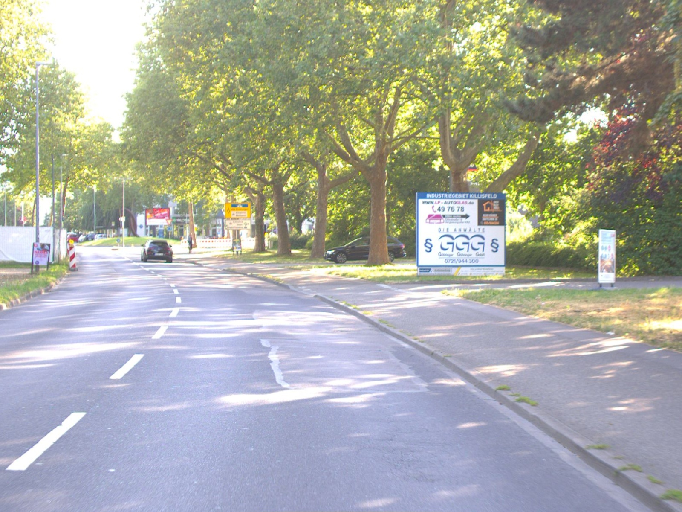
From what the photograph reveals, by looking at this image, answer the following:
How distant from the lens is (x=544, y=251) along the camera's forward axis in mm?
67433

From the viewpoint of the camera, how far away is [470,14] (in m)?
46.5

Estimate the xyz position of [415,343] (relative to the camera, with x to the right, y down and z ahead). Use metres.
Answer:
(1.17, 1.36, 22.94)

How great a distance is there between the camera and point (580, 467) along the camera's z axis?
10245mm

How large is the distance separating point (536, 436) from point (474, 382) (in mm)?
4667

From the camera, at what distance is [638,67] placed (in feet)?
95.6

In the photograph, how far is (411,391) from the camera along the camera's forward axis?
1483 centimetres

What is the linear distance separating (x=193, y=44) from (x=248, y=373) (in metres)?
50.1

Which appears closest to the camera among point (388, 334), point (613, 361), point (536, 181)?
point (613, 361)

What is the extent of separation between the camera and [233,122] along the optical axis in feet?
226

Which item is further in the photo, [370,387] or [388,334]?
[388,334]

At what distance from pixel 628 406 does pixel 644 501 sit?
176 inches

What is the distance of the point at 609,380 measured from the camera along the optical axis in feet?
51.3

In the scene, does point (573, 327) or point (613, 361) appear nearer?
point (613, 361)

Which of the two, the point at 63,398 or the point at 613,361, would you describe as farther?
the point at 613,361

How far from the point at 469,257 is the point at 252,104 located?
25046mm

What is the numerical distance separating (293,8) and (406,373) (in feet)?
105

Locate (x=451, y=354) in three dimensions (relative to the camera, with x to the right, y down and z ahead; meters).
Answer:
(1.47, 1.30, 19.47)

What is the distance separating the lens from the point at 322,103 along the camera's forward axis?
52.9 metres

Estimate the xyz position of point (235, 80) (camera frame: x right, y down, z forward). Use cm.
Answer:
(-483, -796, 6674)

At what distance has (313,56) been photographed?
50.6m

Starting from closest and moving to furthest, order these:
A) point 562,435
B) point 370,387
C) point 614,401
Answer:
point 562,435, point 614,401, point 370,387

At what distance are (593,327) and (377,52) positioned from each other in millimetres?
26175
